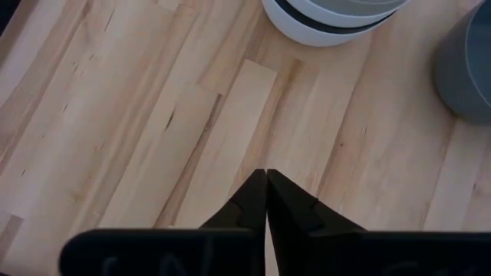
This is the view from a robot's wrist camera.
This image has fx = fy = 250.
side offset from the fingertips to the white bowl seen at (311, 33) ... 5.4 cm right
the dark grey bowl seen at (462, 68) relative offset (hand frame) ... 21.5 cm right; 3.8 cm up; 17.2 cm forward
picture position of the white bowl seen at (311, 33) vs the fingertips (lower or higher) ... higher
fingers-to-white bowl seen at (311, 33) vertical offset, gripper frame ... 7.2 cm up
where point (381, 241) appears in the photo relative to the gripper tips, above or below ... below
